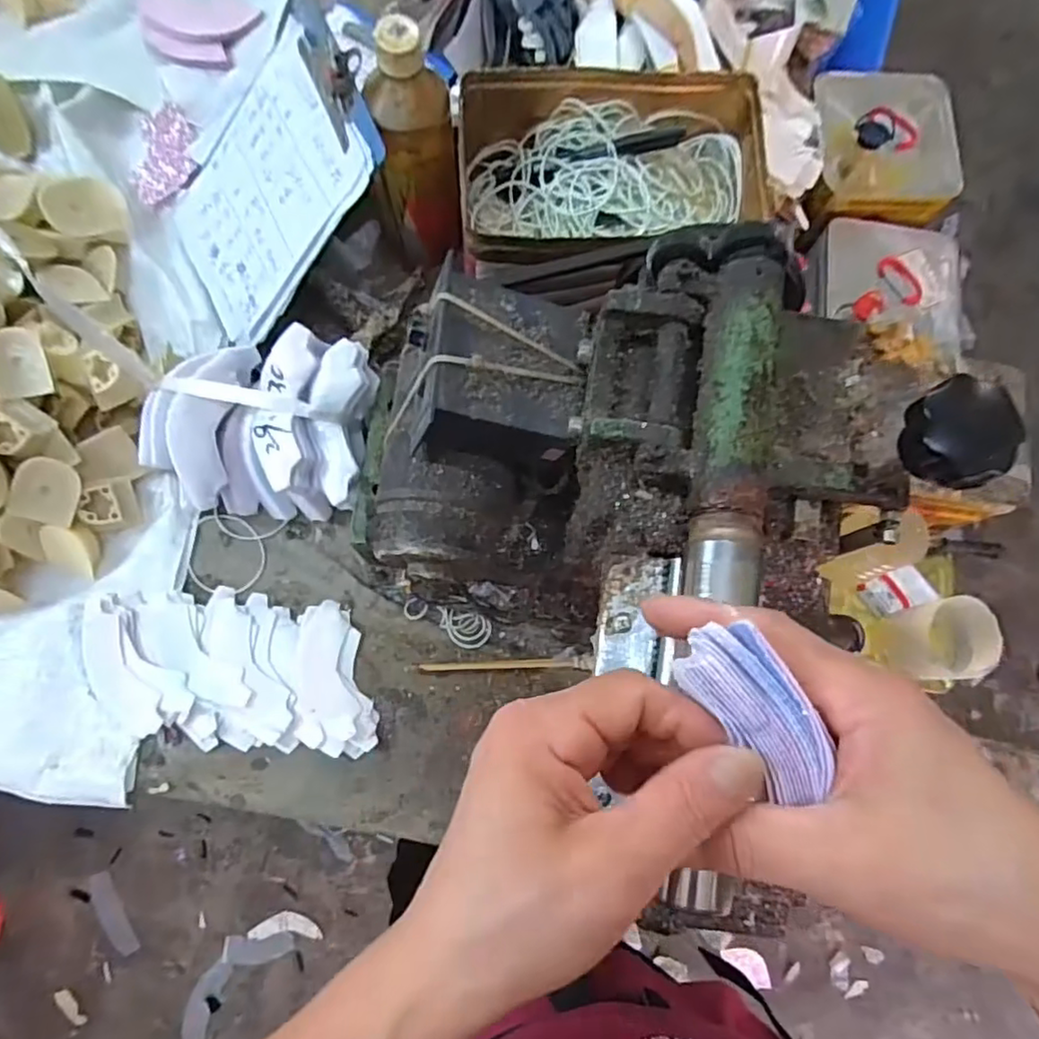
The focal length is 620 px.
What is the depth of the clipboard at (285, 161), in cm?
50.5
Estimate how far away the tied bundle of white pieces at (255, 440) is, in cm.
49.3
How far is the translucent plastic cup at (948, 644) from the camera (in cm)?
84.3
